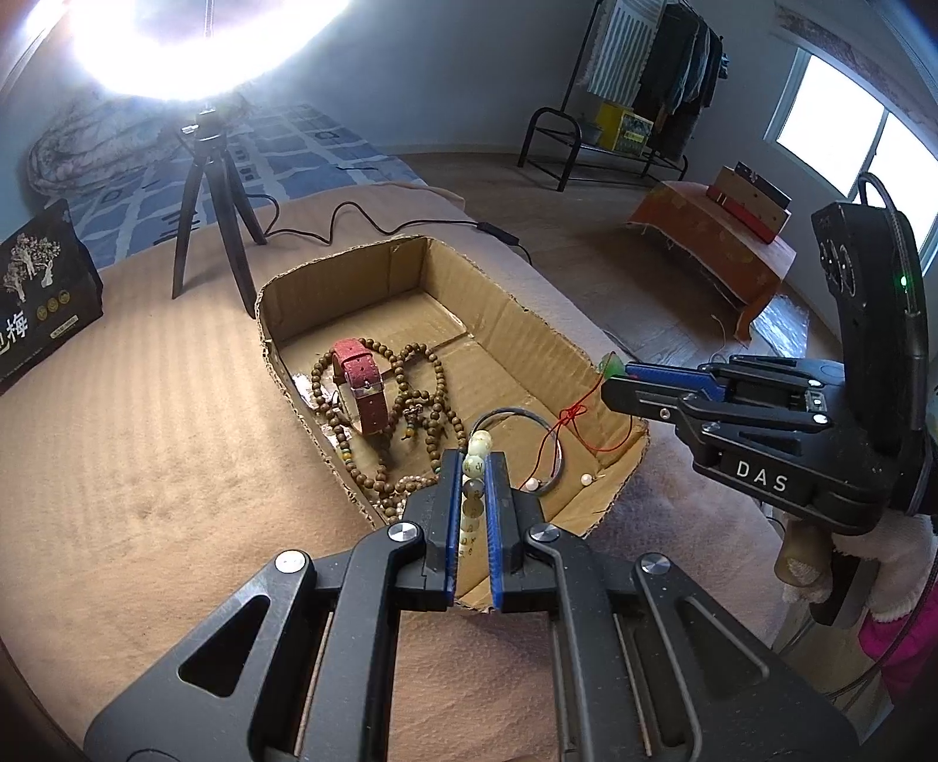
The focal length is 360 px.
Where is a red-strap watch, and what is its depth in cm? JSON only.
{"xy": [353, 363], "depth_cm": 20.7}
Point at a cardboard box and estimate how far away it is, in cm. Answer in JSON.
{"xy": [398, 292], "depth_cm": 33.6}
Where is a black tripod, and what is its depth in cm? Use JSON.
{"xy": [213, 160], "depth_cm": 21.4}
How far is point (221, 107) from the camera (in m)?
0.191
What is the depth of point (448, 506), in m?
0.089
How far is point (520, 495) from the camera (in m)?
0.096
